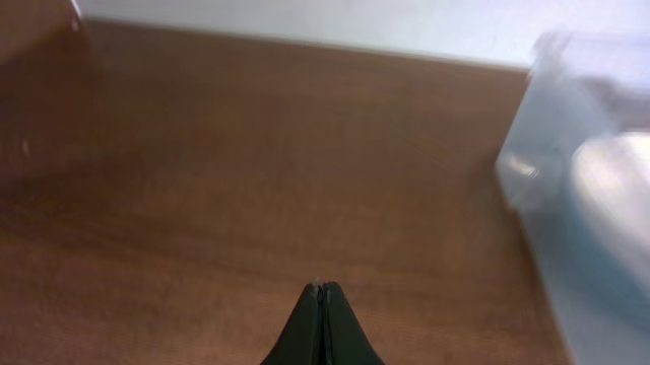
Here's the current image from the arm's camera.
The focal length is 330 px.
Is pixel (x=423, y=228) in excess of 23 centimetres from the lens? yes
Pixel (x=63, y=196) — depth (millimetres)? 320
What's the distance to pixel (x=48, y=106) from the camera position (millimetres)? 413
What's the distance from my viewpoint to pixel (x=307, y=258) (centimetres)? 28.3
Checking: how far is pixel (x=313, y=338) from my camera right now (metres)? 0.063
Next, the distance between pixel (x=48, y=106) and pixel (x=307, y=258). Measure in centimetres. 39.4
